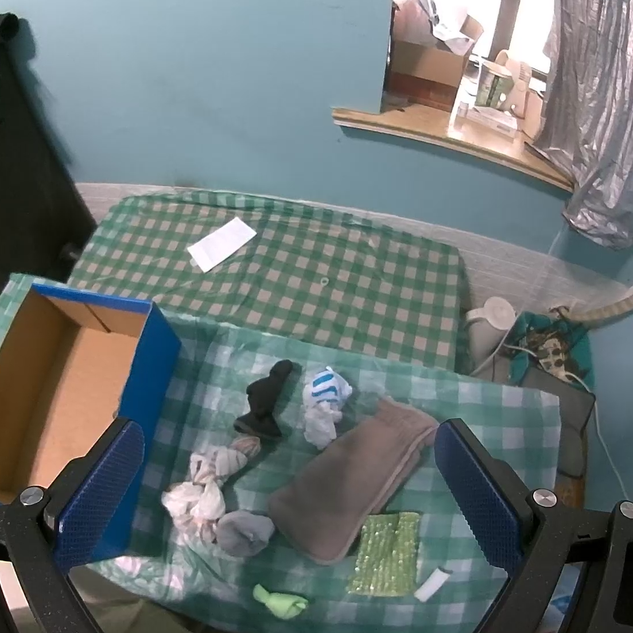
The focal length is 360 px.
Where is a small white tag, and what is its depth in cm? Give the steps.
Pixel: (225, 240)
Edges: (195, 260), (247, 224)
Apparent size = sqrt((247 - 195)^2 + (260 - 224)^2) = 63 px
Physical size: about 18.5 cm
Depth = focal length * physical size / apparent size = 360 * 18.5 / 63 = 105.7 cm
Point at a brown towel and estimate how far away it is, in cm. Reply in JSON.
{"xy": [321, 509], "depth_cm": 34.1}
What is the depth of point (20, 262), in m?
0.974
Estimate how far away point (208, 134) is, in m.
0.854
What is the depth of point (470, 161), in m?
0.709
